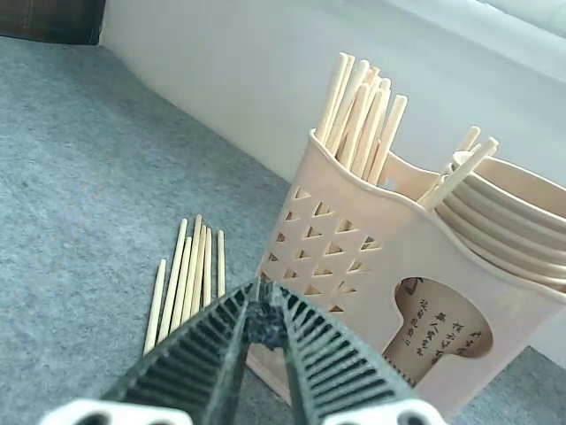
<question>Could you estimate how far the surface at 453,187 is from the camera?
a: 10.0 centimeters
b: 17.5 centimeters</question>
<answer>b</answer>
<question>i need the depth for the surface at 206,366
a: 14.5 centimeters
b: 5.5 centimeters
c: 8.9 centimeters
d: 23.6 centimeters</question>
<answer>c</answer>
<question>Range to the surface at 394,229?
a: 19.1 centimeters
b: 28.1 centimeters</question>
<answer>a</answer>
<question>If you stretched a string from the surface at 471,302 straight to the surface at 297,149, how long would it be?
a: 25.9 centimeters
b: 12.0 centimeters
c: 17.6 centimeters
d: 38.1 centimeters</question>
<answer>d</answer>
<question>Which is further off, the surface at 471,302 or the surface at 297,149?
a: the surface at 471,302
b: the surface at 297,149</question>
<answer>b</answer>
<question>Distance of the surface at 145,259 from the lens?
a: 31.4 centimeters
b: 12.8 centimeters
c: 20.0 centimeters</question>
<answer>a</answer>
